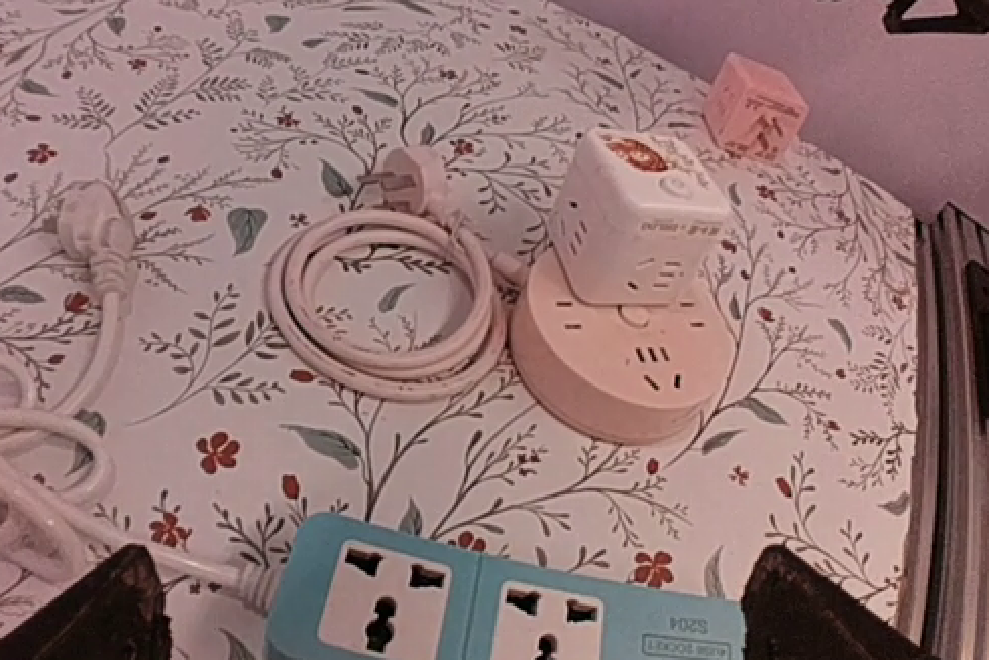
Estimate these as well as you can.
Q: Suppose the white cube socket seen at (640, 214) is to be moved into the teal power strip's column of the photo. Is the needed shift toward the left?
A: yes
Q: Relative to the gripper in the camera image, which side does the white cube socket leave unoccupied, left or right?
A: left
Q: Would the teal power strip need a longer hook than the white cube socket to pull it in to the camera?
A: no
Q: Which of the teal power strip or the white cube socket survives longer if the picture is cropped downward from its top?
A: the teal power strip
Q: If the teal power strip and the white cube socket were lined up directly in front of the lens without changing how far each is from it, which would stay fully visible, the teal power strip or the white cube socket?
A: the teal power strip
